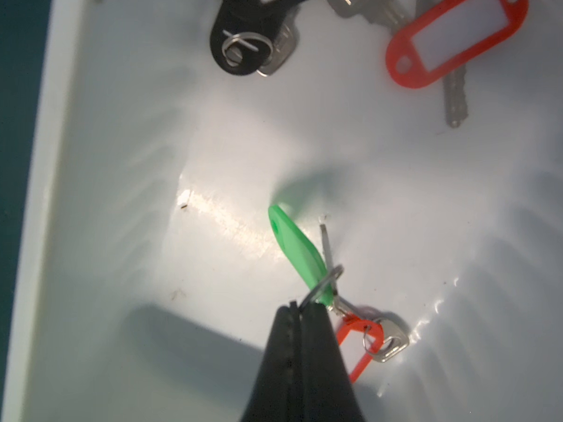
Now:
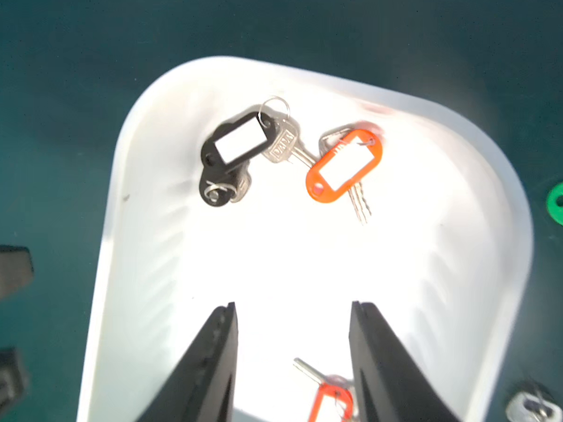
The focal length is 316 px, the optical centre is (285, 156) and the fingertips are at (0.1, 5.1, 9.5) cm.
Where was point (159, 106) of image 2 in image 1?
out of view
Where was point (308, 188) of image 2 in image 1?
[387, 63]
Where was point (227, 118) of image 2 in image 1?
out of view
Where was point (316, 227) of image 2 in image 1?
[381, 126]
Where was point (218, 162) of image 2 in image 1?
out of view
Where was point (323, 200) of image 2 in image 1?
[407, 84]
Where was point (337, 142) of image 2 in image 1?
out of view
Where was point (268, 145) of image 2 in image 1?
out of view
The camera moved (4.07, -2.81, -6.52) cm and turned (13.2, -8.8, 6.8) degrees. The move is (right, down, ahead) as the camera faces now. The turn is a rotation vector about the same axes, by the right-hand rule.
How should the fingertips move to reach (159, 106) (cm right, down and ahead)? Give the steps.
Match in image 1: out of view, so can't triangulate
Depth ~ 13.1 cm
Right of the camera ~ -5.2 cm
Down from the camera ~ -1.9 cm
Offset = (right, down, depth) - fingertips = (-5.2, -1.9, 13.1) - (0.1, 5.1, 9.5) = (-5.3, -7.0, 3.6) cm
Between the fingers? no
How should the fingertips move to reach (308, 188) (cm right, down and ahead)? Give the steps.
Match in image 1: (387, 63)
Lens distortion: small
With the camera's turn undone = (387, 63) rotated by (-13.2, 8.8, -6.8) degrees = (430, 121)
Shift in x = 430 - 308 = 122 px
Pixels from centre = 430 - 285 = 145 px
Depth = (focal length * move right - pixels from centre * move ahead) / shift = (316 * 4.07 - 145 * (-6.52)) / 122 = (1286.12 - (-945.4)) / 122 = 2231.52 / 122 = 18.3 cm
Right of the camera ~ 1.3 cm
Down from the camera ~ 1.7 cm
Offset = (right, down, depth) - fingertips = (1.3, 1.7, 18.3) - (0.1, 5.1, 9.5) = (1.2, -3.4, 8.8) cm
Between the fingers? no
